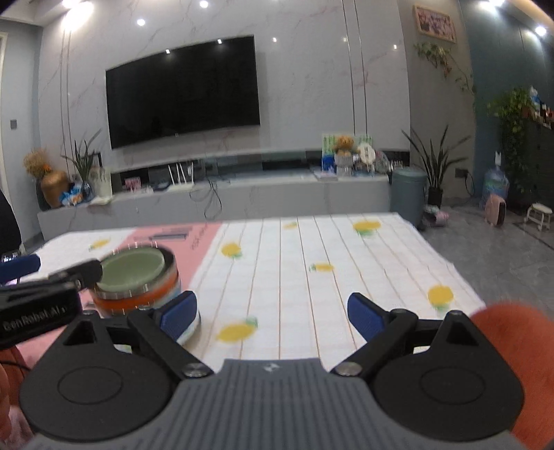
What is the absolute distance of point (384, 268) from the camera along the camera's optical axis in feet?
1.586

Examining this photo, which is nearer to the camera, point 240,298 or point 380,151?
point 240,298

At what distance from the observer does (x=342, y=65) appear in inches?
63.63

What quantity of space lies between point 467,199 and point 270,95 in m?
2.067

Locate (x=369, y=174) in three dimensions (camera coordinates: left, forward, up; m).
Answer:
(-0.715, 1.798, 0.434)

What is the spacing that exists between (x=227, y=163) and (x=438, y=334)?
202.3 centimetres

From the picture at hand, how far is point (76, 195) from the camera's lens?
181.1 cm

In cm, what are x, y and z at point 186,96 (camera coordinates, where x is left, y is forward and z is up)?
(62.6, 163.0, 99.7)

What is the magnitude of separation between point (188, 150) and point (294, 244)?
1.600 meters

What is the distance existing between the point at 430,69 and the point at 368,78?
62.9 cm

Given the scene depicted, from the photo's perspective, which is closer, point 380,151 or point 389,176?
point 389,176

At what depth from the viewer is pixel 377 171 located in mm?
1827

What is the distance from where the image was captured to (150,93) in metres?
1.602

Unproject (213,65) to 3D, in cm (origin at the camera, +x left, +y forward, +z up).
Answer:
(42.2, 154.0, 120.1)

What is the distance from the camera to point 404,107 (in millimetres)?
1723

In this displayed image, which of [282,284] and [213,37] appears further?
[213,37]

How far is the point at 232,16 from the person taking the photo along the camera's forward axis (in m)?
1.441

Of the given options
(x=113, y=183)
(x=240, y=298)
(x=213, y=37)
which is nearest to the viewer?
(x=240, y=298)

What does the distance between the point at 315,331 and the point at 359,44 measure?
2.085m

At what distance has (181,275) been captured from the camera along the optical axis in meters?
0.516

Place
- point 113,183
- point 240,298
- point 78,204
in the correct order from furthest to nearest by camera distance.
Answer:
point 113,183 > point 78,204 > point 240,298

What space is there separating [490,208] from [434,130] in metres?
0.819

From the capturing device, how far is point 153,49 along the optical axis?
4.987ft
